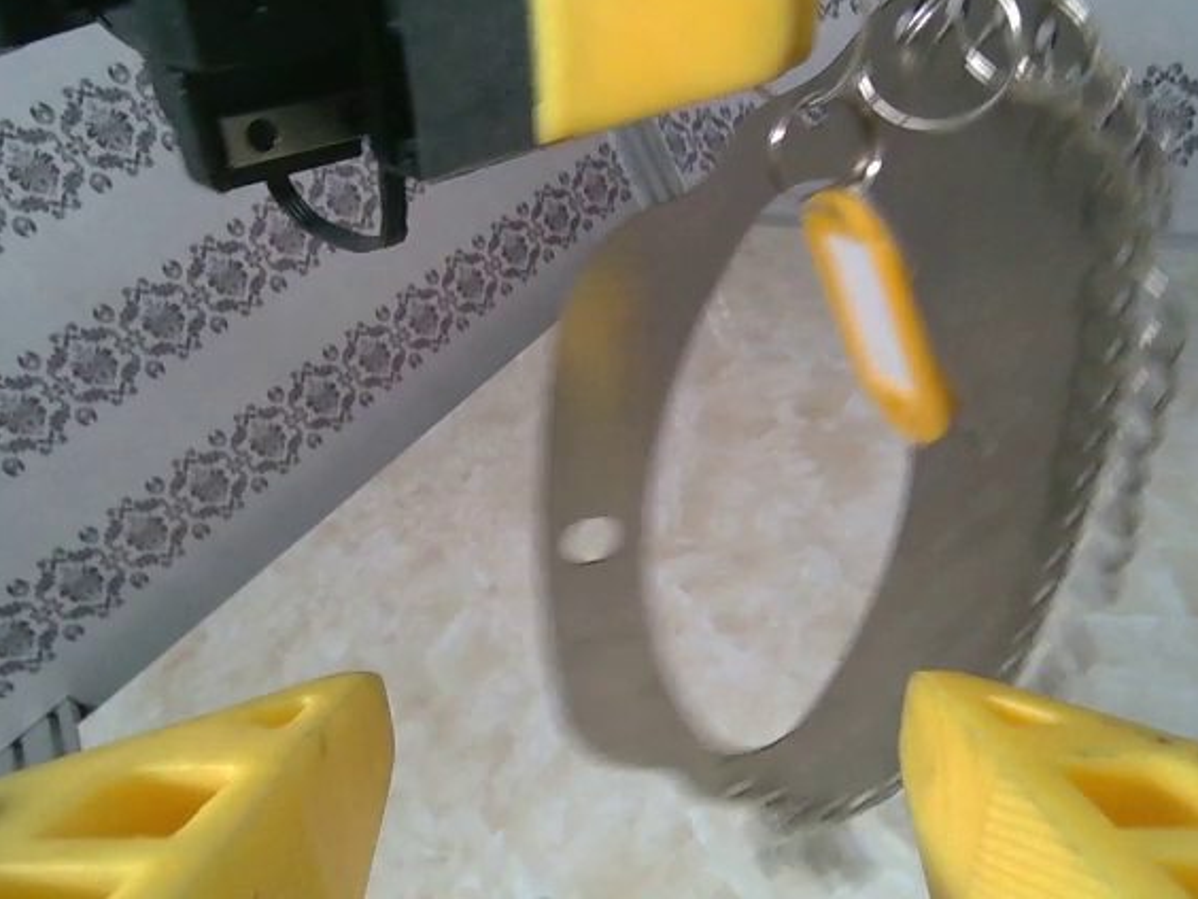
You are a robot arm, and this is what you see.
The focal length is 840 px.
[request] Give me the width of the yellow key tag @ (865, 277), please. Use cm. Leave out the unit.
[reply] 1.2
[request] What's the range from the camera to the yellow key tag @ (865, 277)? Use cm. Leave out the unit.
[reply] 12.4
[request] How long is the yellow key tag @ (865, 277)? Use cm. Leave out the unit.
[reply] 4.3
